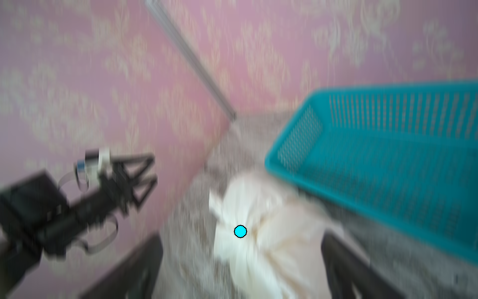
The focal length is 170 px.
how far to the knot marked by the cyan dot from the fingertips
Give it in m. 0.202
